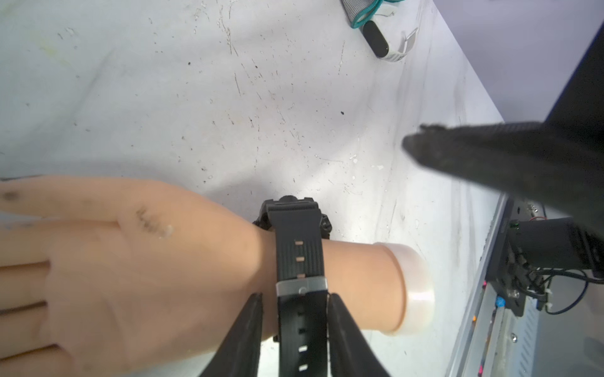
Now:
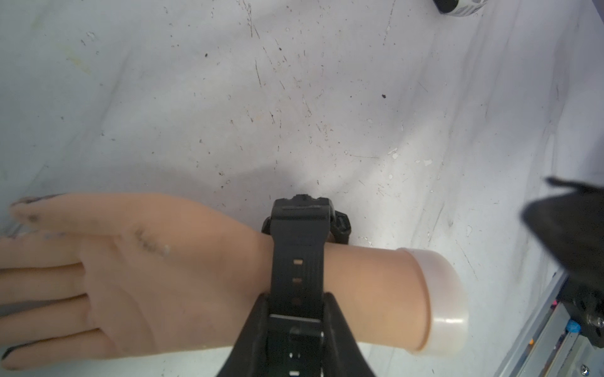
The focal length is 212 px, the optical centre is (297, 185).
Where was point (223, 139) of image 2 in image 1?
[205, 137]
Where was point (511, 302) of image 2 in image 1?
[455, 283]
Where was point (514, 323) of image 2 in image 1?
[460, 301]
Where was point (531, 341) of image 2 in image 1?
[474, 318]
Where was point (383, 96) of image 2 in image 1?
[342, 113]
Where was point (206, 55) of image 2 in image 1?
[189, 63]
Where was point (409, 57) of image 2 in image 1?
[358, 85]
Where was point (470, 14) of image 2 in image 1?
[397, 61]
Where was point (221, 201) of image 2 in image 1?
[203, 195]
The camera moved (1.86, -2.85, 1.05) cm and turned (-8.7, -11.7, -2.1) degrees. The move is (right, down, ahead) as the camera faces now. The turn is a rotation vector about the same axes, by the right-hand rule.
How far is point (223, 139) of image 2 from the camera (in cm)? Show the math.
Same point in image 1: (205, 137)
Lens distortion: small
With the camera's turn undone = (205, 137) rotated by (8.7, 11.7, 2.1) degrees = (252, 103)
Disparity in y = 103 - 139 = -36 px
Pixels from centre = 103 - 185 = -82 px
Depth = (focal length * move down - pixels from centre * move ahead) / disparity = (212 * (-2.85) - (-82) * 1.05) / (-36) = (-604.2 - (-86.1)) / (-36) = -518.1 / (-36) = 14.4 cm
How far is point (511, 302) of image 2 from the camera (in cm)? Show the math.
Same point in image 1: (455, 283)
Lens distortion: small, but non-square pixels can throw off triangulation
Depth by eye ≈ 20.9 cm
